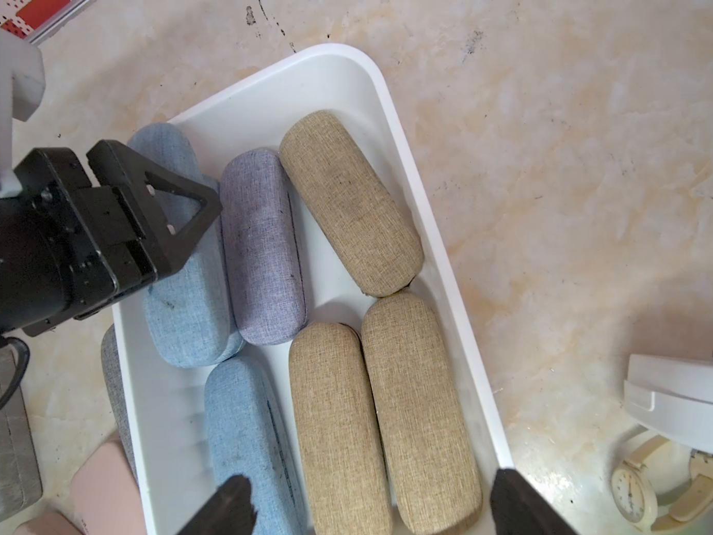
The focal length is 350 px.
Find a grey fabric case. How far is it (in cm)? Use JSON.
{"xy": [258, 222], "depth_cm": 29.2}
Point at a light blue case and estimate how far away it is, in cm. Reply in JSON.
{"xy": [247, 433], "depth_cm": 27.3}
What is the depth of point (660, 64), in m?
0.28
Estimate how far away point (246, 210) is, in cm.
29.7
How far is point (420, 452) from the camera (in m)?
0.24
